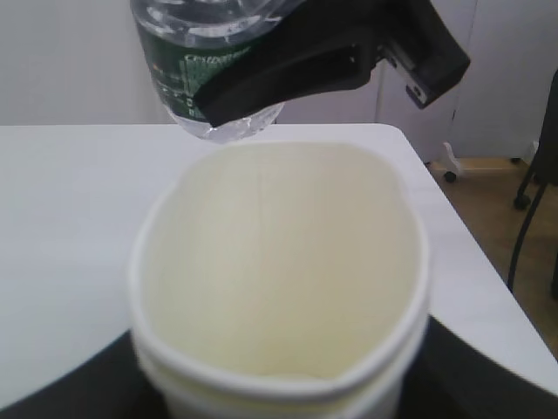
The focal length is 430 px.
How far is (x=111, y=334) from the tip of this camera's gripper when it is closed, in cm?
16.8

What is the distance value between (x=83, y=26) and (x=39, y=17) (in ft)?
0.38

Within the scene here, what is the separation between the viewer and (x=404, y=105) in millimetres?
1783

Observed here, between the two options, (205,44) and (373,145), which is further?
(373,145)

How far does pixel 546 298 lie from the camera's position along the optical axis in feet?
4.28

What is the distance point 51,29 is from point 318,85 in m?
0.74

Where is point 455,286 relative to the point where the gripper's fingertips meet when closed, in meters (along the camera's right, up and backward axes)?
(0.112, -0.028, -0.159)

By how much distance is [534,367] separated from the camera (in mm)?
226

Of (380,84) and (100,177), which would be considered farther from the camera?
(380,84)

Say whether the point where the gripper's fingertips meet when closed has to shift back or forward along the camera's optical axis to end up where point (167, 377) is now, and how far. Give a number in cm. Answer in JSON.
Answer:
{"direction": "back", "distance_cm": 4.1}

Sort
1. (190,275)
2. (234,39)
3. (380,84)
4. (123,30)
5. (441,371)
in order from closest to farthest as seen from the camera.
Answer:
1. (441,371)
2. (190,275)
3. (234,39)
4. (123,30)
5. (380,84)

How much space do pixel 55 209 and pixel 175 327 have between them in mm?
321

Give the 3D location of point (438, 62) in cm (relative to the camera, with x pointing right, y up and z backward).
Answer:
(5.4, 4.5, -14.6)

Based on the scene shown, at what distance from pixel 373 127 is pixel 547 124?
1009 mm

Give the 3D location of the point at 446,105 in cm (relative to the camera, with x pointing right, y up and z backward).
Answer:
(70.8, 38.0, -182.1)

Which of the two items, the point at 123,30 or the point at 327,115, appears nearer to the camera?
the point at 123,30

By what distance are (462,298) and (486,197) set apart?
1.73 metres

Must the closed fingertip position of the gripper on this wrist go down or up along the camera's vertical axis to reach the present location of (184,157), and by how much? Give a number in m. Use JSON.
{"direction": "up", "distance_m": 0.072}

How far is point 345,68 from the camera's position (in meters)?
0.17

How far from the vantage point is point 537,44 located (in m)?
1.74

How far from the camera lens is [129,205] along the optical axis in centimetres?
37.0

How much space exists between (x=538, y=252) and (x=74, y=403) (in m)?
1.72

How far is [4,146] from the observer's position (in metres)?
0.48

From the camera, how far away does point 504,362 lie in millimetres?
229

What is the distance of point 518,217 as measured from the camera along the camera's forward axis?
169.4 centimetres

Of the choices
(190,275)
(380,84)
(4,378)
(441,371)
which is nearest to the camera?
(441,371)

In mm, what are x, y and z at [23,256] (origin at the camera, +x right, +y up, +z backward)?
(-183, -44, -310)
